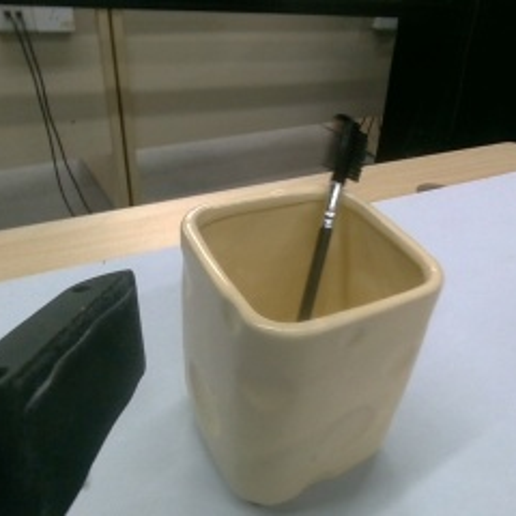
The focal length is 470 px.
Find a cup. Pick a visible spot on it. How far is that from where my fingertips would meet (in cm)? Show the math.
Where the fingertips would meet: at (347, 288), depth ≈ 11.4 cm
Cup: at (302, 355), depth ≈ 14.1 cm
Ahead = object depth - fingertip depth = 14.1 - 11.4 = 2.7 cm
Right of the fingertips ≈ -1.1 cm
Down from the fingertips ≈ 2.2 cm
Total distance = sqrt(ahead^2 + right^2 + down^2) = sqrt(2.7^2 + (-1.1)^2 + 2.2^2) = 3.7 cm
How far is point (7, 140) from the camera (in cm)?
117.5
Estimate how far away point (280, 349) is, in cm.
13.9
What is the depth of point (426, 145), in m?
1.533
